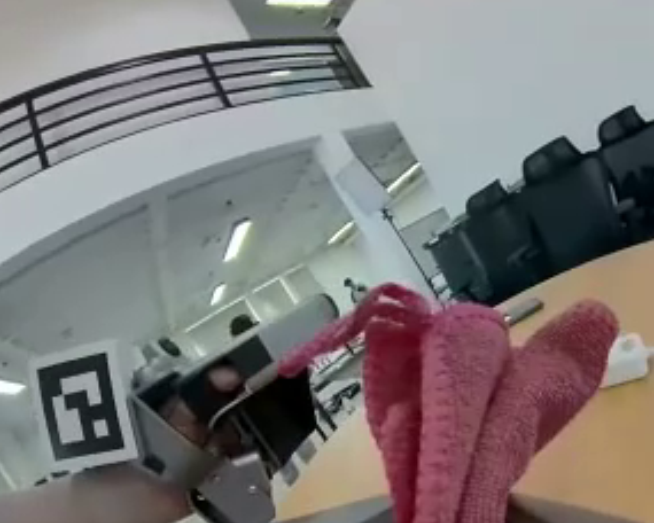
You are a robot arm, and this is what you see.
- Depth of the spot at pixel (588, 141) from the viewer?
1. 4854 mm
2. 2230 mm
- 2.
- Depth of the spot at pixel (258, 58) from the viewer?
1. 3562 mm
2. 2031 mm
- 1.
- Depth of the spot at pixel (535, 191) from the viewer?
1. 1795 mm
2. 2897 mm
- 1.
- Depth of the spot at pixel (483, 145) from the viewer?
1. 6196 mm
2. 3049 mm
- 2.
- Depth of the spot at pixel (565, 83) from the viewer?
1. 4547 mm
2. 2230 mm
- 2.
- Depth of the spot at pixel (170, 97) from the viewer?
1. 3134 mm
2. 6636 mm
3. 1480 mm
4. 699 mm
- 1.
